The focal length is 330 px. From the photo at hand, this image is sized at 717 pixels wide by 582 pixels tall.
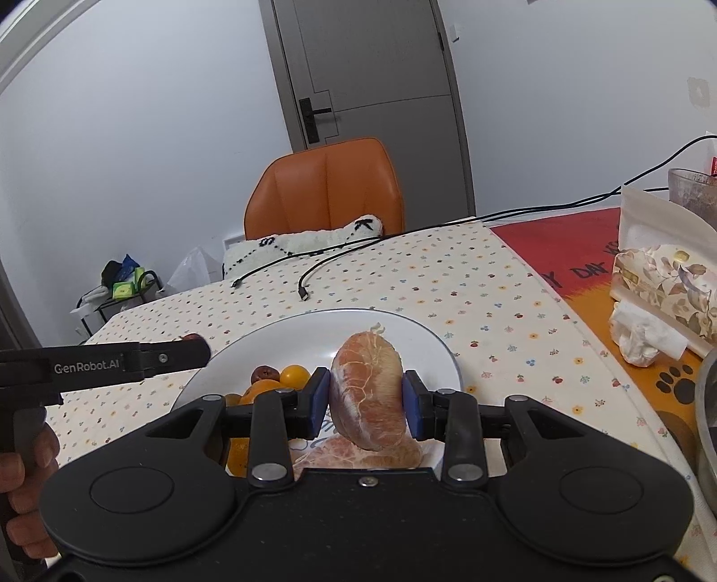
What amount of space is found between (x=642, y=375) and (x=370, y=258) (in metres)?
0.38

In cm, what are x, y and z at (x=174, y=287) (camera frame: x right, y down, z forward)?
(-101.9, -4.5, 154.6)

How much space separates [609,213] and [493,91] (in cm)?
97.9

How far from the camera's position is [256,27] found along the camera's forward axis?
1223 mm

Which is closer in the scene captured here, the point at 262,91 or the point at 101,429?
the point at 101,429

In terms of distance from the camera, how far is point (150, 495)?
0.04 meters

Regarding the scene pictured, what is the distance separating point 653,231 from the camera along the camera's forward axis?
0.706 feet

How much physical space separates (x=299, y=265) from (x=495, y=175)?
1.23 meters

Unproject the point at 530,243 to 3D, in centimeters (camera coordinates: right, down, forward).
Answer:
(22.5, -7.3, 42.7)

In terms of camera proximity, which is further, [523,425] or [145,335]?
[145,335]

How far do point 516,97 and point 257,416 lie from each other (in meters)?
1.33

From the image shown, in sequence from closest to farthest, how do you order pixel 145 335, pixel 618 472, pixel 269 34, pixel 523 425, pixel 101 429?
pixel 618 472 → pixel 523 425 → pixel 101 429 → pixel 145 335 → pixel 269 34

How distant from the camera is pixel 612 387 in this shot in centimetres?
18.7

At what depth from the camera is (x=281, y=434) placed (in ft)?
0.23

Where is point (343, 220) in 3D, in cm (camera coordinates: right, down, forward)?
(-7.1, -21.3, 92.0)

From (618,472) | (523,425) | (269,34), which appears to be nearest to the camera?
(618,472)

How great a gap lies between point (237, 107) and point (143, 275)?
3.510 feet

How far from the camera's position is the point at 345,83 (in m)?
1.43

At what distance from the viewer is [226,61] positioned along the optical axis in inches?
50.88

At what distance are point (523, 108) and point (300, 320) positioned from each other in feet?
3.83

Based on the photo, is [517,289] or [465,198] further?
[465,198]

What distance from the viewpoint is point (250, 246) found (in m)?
0.89

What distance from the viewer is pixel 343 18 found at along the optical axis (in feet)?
4.10
